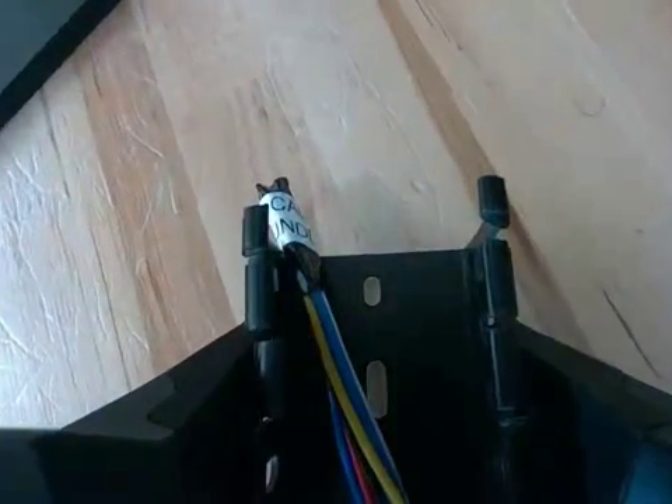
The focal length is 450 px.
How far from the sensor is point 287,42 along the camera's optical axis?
15.7 cm

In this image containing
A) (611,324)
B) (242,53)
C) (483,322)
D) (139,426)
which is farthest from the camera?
(242,53)

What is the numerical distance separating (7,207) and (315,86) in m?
0.121

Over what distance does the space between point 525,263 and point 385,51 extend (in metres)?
0.081

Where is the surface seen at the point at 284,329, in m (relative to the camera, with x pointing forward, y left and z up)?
(0.096, 0.011, -0.016)

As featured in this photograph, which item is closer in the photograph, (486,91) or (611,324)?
(611,324)

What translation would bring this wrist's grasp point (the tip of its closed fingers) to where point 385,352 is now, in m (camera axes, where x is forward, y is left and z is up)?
(-0.009, -0.001, -0.002)

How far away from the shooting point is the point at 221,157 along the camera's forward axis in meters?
0.151

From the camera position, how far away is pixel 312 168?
0.144 metres

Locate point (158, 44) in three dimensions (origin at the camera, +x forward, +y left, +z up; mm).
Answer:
(168, 66, 78)

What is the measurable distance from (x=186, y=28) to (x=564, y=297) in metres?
0.157

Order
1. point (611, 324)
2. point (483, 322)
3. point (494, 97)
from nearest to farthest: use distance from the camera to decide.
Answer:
1. point (483, 322)
2. point (611, 324)
3. point (494, 97)

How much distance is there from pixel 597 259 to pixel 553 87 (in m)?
0.053

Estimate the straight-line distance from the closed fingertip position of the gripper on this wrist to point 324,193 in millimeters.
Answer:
51

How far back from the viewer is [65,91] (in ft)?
0.564

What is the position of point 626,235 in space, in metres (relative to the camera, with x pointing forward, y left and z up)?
(0.121, -0.078, 0.004)

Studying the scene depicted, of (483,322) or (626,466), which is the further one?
(483,322)

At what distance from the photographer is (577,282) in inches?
4.75

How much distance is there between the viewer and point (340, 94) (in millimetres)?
148

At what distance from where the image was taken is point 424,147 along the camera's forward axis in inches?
5.44

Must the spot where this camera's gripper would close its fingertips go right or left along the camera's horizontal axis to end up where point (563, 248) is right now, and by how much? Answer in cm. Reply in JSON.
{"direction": "right", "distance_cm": 5.2}

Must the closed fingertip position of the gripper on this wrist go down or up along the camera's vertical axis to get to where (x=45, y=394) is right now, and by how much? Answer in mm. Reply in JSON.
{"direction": "down", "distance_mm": 26}

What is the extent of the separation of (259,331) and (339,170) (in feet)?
0.226

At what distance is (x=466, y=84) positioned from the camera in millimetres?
140

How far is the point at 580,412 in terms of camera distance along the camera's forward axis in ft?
0.226

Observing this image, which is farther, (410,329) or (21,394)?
(21,394)

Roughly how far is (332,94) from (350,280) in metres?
0.073
